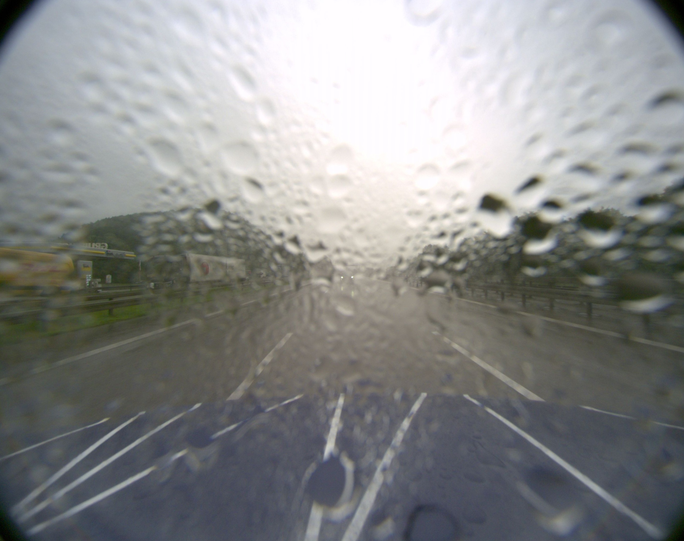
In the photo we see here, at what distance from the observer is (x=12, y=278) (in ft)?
37.9

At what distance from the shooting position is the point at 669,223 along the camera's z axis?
22976 millimetres

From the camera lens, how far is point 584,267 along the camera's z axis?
99.0ft

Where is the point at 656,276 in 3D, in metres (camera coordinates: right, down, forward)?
(30.05, 0.30, 23.02)

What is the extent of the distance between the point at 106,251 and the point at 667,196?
220 feet

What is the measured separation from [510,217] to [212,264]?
51.1m

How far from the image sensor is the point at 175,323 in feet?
28.1

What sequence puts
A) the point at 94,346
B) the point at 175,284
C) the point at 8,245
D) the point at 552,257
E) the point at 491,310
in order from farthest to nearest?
the point at 552,257 → the point at 8,245 → the point at 175,284 → the point at 491,310 → the point at 94,346

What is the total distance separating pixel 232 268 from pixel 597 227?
51.6 m

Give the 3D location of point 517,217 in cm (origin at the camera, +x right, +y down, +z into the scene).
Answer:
(3235, -1024, 4460)

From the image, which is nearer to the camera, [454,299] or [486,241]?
[454,299]

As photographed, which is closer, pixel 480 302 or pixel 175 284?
pixel 480 302

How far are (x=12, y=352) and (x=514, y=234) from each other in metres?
51.5

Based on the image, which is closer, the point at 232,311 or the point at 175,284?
the point at 232,311

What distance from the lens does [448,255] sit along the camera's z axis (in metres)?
74.9

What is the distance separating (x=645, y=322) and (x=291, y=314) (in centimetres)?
1035

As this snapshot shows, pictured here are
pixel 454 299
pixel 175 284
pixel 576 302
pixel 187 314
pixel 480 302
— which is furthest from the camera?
pixel 175 284

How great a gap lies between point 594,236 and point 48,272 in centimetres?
5666

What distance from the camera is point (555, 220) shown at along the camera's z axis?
1478 inches

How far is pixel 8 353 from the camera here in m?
5.74

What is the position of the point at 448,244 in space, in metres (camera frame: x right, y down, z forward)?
(33.31, -9.03, 76.29)

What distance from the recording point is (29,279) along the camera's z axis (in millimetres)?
12153

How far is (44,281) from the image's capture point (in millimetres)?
12773
